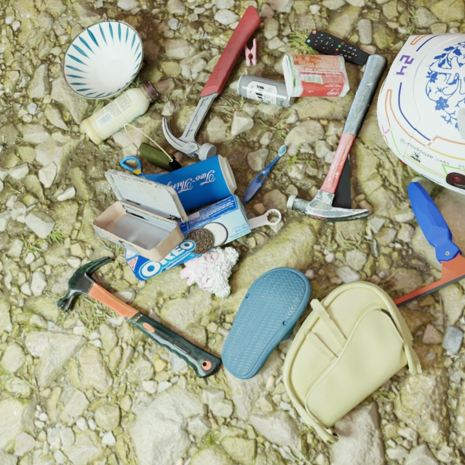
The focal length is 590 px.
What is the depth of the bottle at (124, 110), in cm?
119.1
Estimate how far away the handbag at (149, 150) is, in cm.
108.3
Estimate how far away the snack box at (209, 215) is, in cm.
106.1
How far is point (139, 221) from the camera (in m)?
1.005
